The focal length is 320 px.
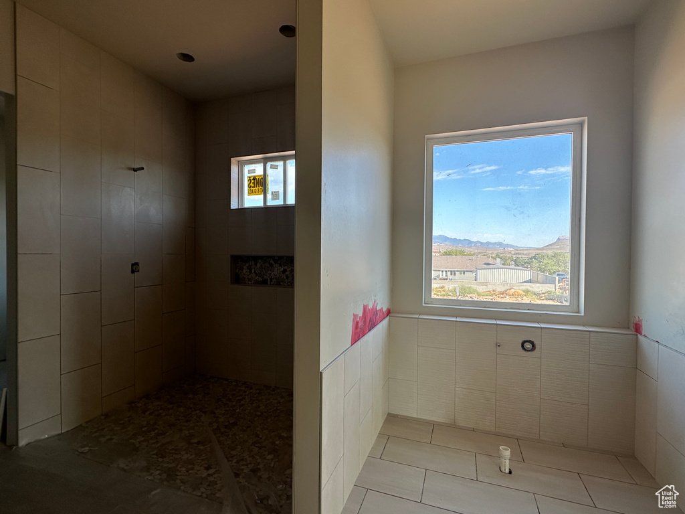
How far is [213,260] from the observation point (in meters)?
3.19

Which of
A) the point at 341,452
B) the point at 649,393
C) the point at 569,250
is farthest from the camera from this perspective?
the point at 569,250

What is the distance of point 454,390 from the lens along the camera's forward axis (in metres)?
2.25

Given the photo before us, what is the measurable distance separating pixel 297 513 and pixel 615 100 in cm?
291

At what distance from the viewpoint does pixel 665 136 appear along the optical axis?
1691 millimetres

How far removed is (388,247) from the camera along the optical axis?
2.40 metres

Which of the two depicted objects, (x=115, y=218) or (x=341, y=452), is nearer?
(x=341, y=452)

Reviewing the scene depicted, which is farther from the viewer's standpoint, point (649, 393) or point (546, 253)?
point (546, 253)

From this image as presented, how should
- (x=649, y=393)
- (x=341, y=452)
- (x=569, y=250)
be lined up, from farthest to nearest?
(x=569, y=250)
(x=649, y=393)
(x=341, y=452)

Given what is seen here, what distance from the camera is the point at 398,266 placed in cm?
249

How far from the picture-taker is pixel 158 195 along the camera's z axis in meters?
2.89

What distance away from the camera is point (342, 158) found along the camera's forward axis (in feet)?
4.88

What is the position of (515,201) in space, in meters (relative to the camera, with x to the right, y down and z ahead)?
(1.25, -0.40, 2.29)

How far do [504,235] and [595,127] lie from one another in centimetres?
86

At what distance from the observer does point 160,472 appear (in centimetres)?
176

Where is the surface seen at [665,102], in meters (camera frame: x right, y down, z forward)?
(1.73, -0.83, 1.70)

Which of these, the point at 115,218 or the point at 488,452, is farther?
the point at 115,218

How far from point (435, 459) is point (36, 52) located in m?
3.51

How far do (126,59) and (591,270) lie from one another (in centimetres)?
375

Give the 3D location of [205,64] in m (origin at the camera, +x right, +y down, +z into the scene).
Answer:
(-1.11, -1.55, 2.56)

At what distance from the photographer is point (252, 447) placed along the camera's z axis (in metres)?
2.00

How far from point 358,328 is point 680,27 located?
2.23m

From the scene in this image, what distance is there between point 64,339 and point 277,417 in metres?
1.56
